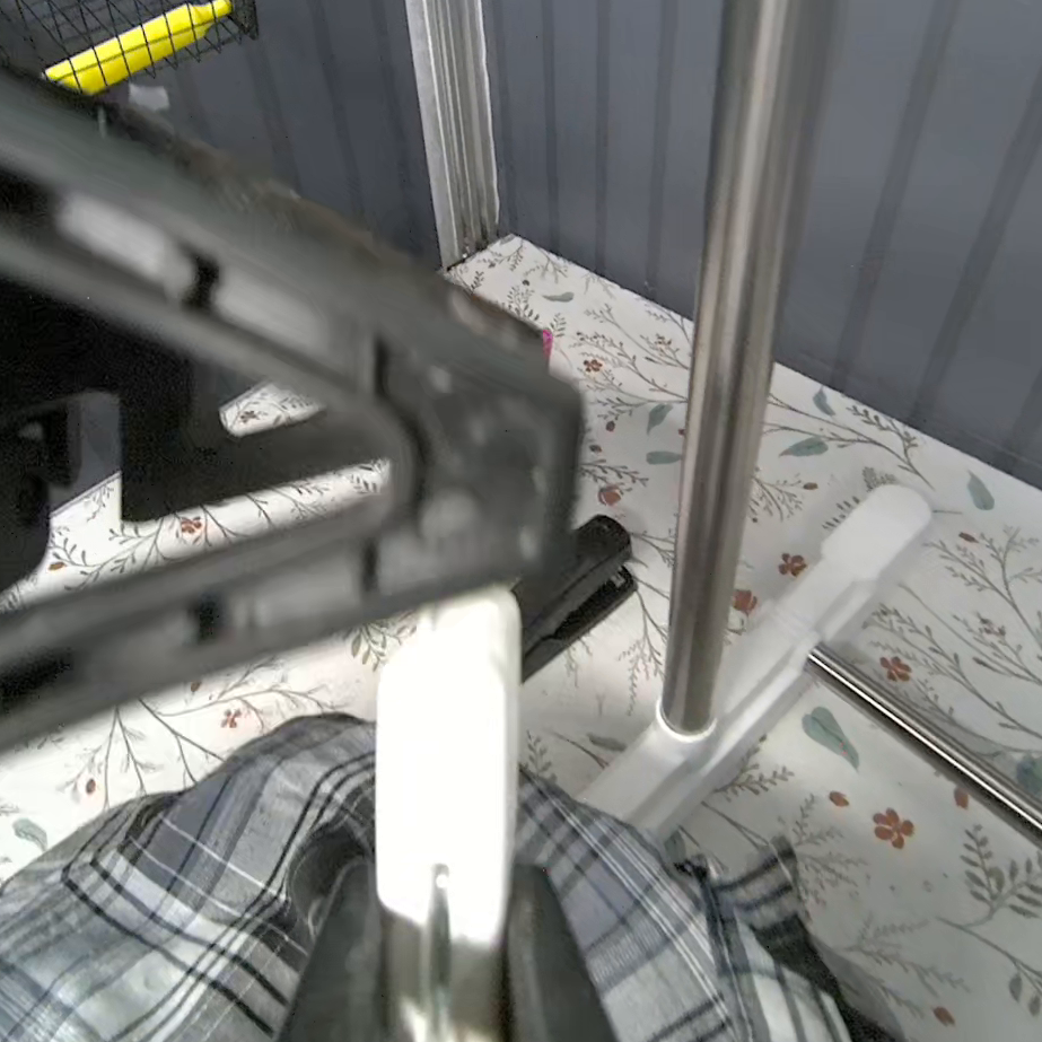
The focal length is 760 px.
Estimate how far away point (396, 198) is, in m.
0.715
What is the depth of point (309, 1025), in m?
0.064
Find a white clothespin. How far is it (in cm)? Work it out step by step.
Pixel: (455, 1016)
Edge pixels: (374, 854), (511, 857)
Span in the image = √((511 - 374)² + (857 - 854)²) = 137 px
True span ≈ 1.5 cm
Distance from the camera = focal length · true span / span in the image = 760 · 1.5 / 137 = 8.3 cm
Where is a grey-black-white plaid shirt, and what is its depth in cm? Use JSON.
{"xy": [78, 1035], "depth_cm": 21.0}
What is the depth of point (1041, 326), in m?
0.420
